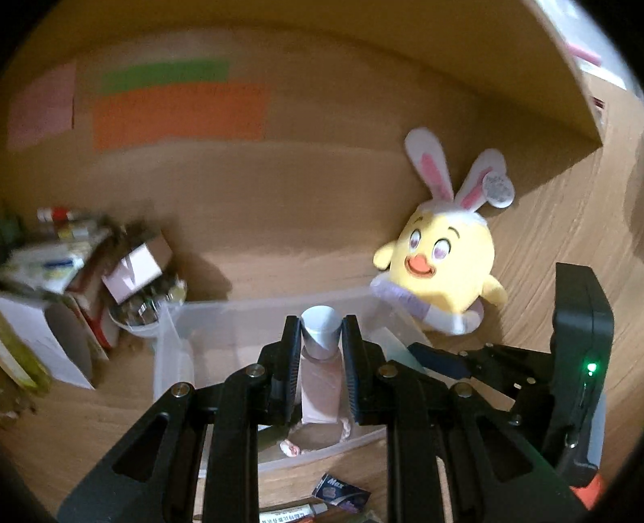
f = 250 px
- Between the spot at (224, 298) and the spot at (485, 264), which is at greater depth?
- The spot at (224, 298).
- The spot at (439, 94) — depth?
- Approx. 0.261 m.
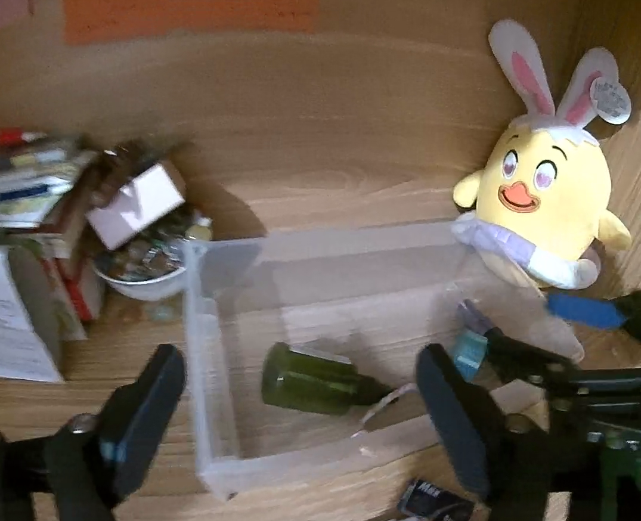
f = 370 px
- Between the spot at (9, 388) and the spot at (441, 106), which is at greater depth?
- The spot at (441, 106).
- The spot at (383, 67) — depth?
- Approx. 0.302 m.
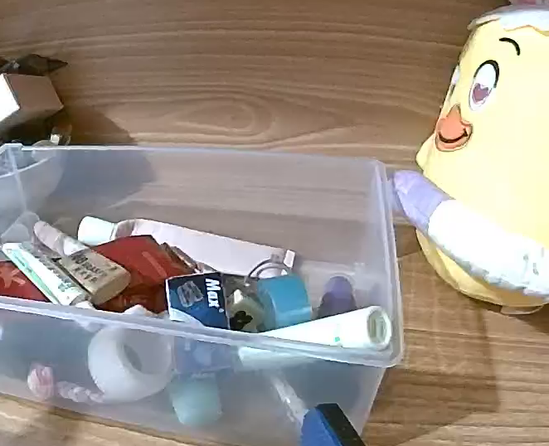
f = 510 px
- Between the spot at (354, 389) and the spot at (544, 323), which is at greater depth?
- The spot at (544, 323).
- The spot at (541, 105) — depth?
- Approx. 0.233 m.
